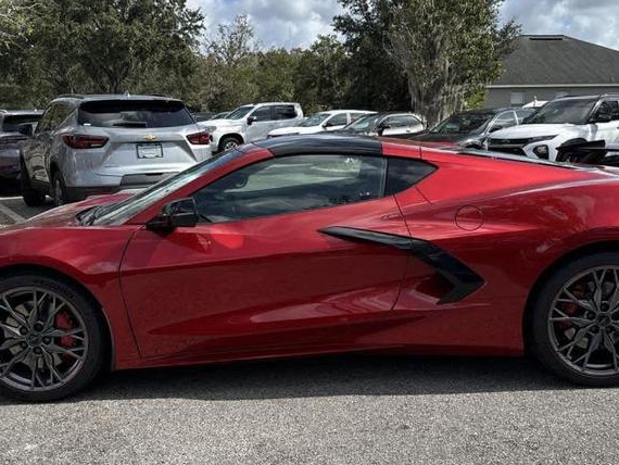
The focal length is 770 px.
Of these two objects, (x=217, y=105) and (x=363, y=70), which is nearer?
(x=363, y=70)

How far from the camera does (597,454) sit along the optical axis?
132 inches

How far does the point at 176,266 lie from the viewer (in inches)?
158

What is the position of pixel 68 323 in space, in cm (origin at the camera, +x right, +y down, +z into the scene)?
(-128, 48, 410)

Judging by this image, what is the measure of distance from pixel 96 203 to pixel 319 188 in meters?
1.69

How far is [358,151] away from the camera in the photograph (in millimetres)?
4325

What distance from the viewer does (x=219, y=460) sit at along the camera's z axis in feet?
11.1

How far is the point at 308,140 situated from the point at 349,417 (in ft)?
5.25

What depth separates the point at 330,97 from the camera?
144ft

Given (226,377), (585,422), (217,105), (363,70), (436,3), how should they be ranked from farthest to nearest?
(217,105) → (363,70) → (436,3) → (226,377) → (585,422)

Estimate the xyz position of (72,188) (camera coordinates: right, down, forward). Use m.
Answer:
(-2.96, -0.54, 9.69)

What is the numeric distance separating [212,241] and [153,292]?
1.32 ft

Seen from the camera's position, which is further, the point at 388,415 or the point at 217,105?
the point at 217,105

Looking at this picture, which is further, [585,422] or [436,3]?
[436,3]

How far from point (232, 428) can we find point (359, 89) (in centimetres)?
3729

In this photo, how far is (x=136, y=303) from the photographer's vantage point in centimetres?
402

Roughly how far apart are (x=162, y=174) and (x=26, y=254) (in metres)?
5.73

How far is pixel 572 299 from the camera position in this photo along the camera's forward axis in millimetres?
4129

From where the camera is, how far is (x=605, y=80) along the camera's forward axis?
5448cm

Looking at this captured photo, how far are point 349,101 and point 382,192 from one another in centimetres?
3811

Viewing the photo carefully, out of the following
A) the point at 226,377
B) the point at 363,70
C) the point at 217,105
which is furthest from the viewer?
the point at 217,105

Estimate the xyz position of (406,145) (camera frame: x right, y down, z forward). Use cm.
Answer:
(56, -50, 445)

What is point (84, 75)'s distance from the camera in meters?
42.5
